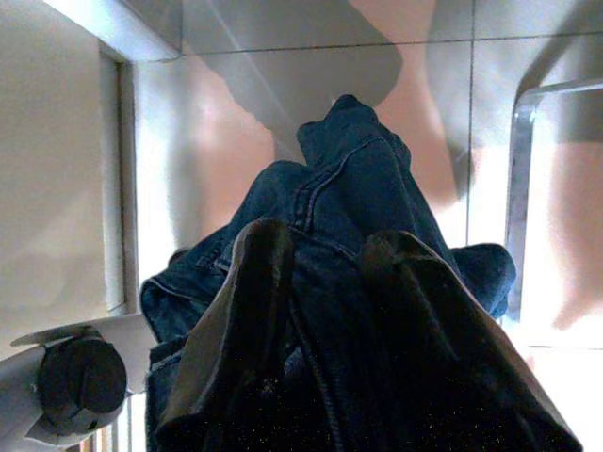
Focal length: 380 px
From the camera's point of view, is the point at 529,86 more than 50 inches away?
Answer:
No.
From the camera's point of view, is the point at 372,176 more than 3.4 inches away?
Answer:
Yes.
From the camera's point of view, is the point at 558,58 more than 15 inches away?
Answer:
Yes.
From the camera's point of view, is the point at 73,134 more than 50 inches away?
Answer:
No.
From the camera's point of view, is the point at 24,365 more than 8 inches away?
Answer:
Yes.
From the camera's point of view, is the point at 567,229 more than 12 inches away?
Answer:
Yes.
